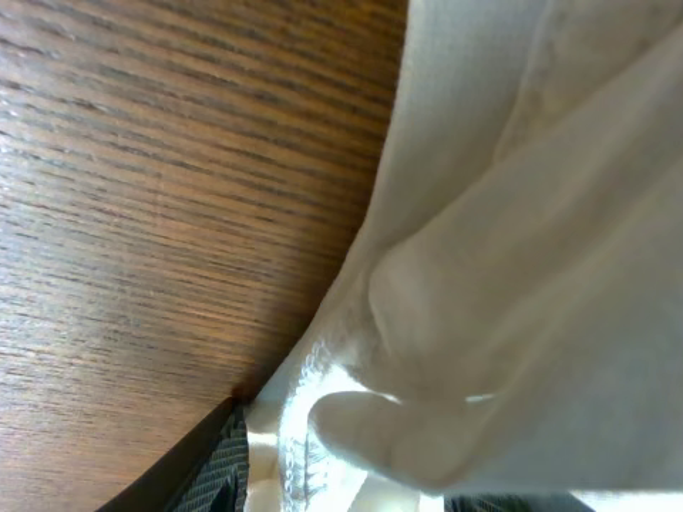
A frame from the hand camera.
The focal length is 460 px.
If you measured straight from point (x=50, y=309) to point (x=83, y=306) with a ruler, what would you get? 0.6 cm
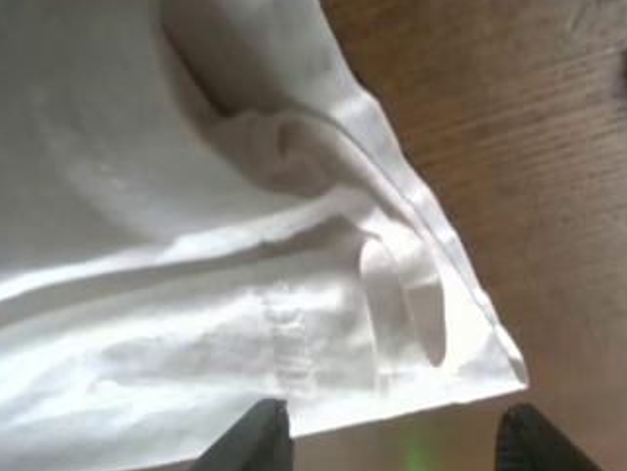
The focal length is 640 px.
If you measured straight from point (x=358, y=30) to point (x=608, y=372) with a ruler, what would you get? 13.3 cm
